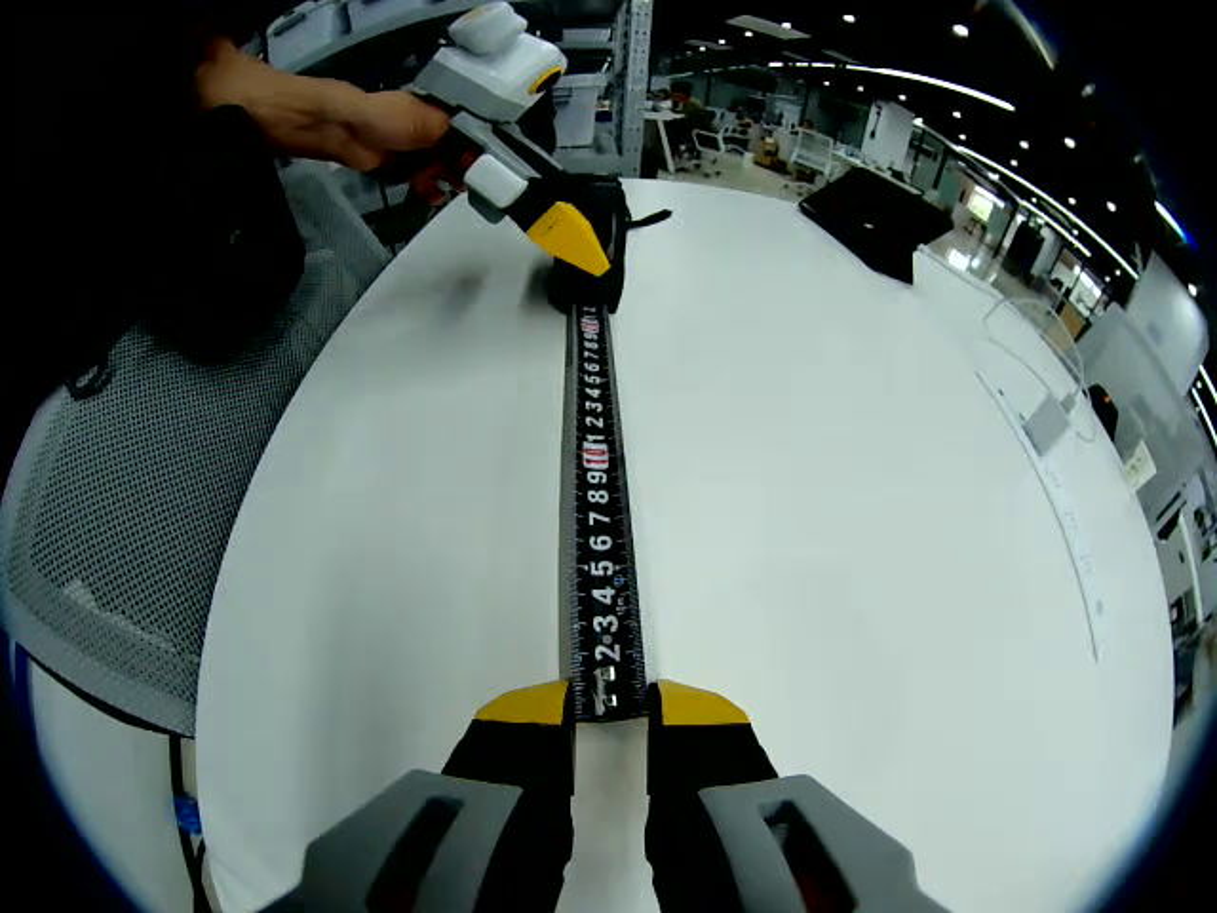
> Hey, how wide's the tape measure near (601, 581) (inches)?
Something like 0.8 in.
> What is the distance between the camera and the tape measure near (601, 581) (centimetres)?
Depth: 12.8 cm.
